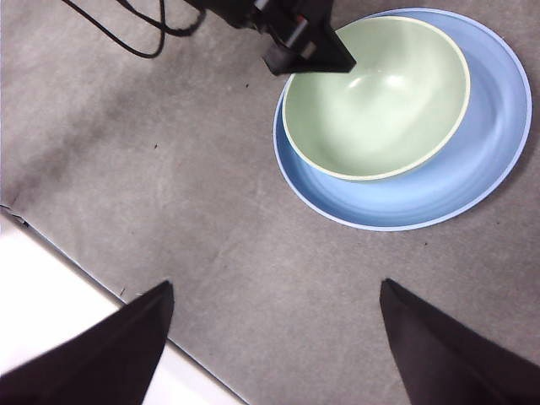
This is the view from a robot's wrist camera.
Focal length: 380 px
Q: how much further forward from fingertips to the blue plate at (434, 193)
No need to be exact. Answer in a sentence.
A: The approach depth from the fingertips to the blue plate at (434, 193) is about 0.18 m.
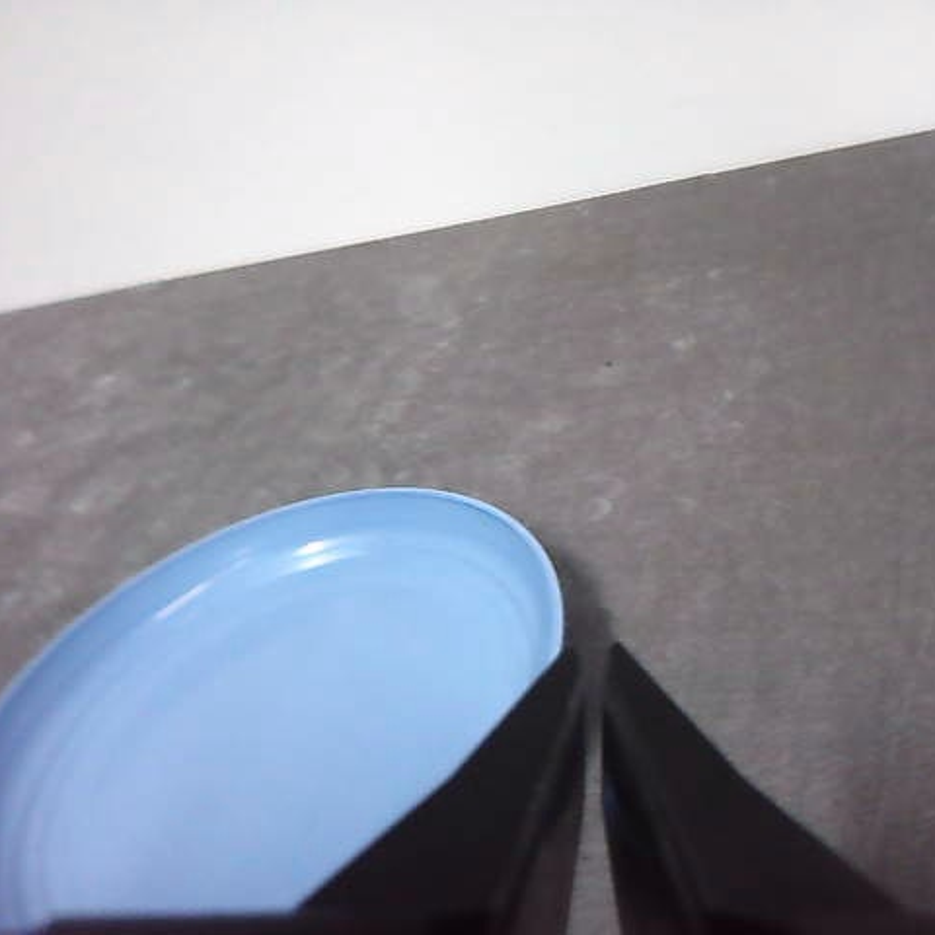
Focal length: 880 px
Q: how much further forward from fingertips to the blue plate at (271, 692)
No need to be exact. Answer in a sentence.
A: The approach depth from the fingertips to the blue plate at (271, 692) is about 0.16 m.
